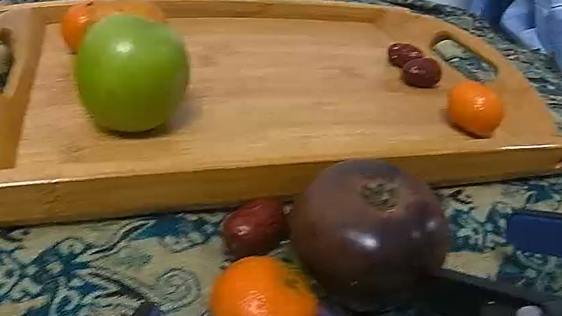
If the green apple were shoved to the right across the picture, would it head toward the edge or the middle?
The middle.
Pulling the small mandarin @ <475, 107> toward the side edge of the photo it's farthest from: left or right?
Left.
If the small mandarin @ <475, 107> stays put and the red date is nudged so they touch, which way is the red date nudged, left or right, as the camera sees it?
Right.
If a depth image from this camera shows near things brighter, would the small mandarin @ <475, 107> appear darker than the dark purple fruit @ <369, 230>?
Yes.
If columns are counted from the image's left edge, is the red date's column number minus the dark purple fruit @ <369, 230>'s positive or negative?
Negative.
For a loop over y counting up from 0 in top-left-origin pixel coordinates, which is reached first, the dark purple fruit @ <369, 230> or the small mandarin @ <475, 107>?
The small mandarin.
